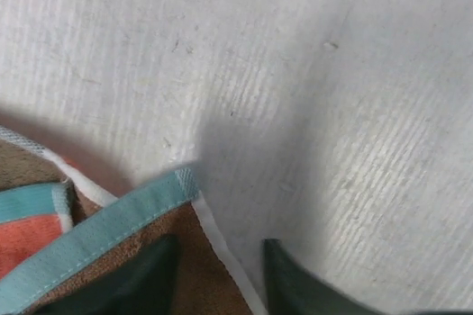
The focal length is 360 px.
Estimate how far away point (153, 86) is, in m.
0.139
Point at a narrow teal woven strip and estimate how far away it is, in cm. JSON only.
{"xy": [97, 235], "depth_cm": 13.1}
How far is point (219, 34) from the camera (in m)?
0.129
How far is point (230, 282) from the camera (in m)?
0.159
